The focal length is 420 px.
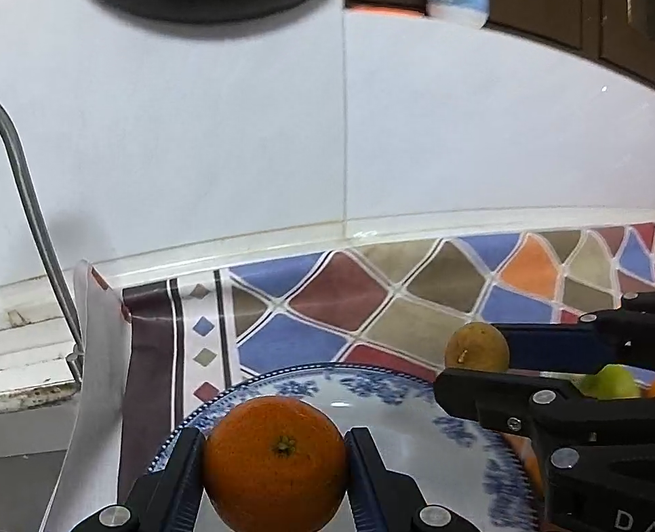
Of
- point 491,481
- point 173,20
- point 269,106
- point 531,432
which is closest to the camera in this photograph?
point 531,432

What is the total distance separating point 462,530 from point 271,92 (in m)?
0.306

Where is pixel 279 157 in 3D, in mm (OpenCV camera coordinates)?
(-37, -89, 329)

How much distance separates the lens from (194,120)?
11.47 inches

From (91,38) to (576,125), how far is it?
48.5 centimetres

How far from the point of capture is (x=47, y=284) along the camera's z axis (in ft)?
0.982

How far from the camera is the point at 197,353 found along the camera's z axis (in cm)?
30.4

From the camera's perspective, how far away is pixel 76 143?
26.5 cm

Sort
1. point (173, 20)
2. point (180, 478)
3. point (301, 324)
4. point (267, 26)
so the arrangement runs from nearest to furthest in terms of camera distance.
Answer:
point (180, 478) < point (173, 20) < point (267, 26) < point (301, 324)

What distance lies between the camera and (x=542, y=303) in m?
0.381

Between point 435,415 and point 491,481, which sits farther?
point 435,415

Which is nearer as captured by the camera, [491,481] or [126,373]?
[491,481]

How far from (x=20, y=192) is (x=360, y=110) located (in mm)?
259

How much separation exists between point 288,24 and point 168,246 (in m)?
0.206

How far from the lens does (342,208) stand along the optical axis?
370 millimetres

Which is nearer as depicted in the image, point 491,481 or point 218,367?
point 491,481

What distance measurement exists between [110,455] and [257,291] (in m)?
0.176

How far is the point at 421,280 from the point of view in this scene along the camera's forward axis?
385 millimetres

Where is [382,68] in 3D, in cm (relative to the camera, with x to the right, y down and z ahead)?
(4.9, -16.5, 31.8)

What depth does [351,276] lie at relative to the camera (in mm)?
364

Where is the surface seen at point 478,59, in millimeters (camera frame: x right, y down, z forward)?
(143, -195, 337)

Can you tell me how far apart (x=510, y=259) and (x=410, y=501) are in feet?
1.239

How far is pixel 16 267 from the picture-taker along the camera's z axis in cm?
28.6
